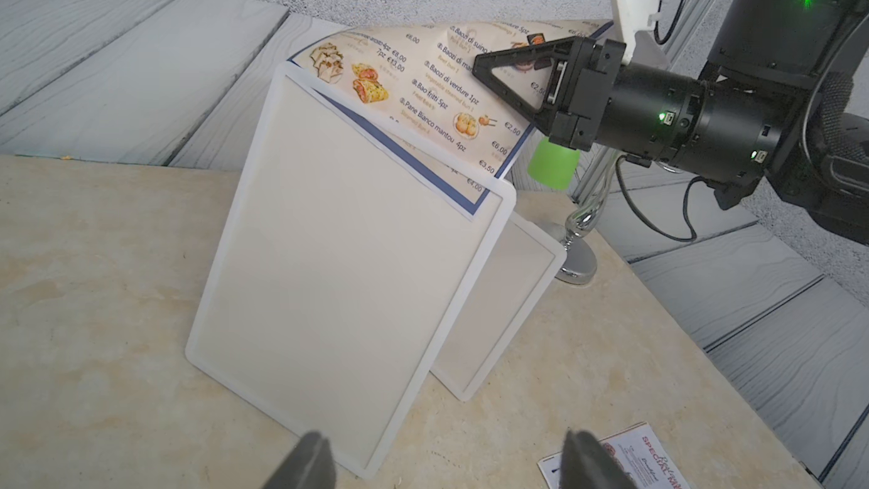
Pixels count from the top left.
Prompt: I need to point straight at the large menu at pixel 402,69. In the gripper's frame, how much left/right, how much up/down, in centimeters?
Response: It's 2.5 centimeters to the left and 2.9 centimeters up in the gripper's frame.

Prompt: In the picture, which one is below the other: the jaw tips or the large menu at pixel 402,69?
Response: The jaw tips appear below the large menu at pixel 402,69 in the picture.

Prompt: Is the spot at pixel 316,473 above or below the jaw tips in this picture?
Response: The spot at pixel 316,473 appears below the jaw tips in the picture.

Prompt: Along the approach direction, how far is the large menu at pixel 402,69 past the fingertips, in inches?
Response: 10.6 inches or so.

